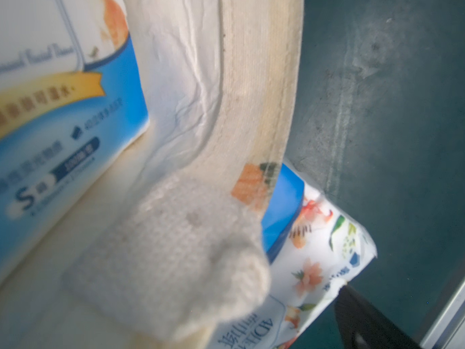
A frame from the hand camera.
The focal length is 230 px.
To line up with the glossy floral pack at 327,251, the gripper must shift right.
In the pointing direction, the distance still to close between the jaws and the glossy floral pack at 327,251 is 1 cm.
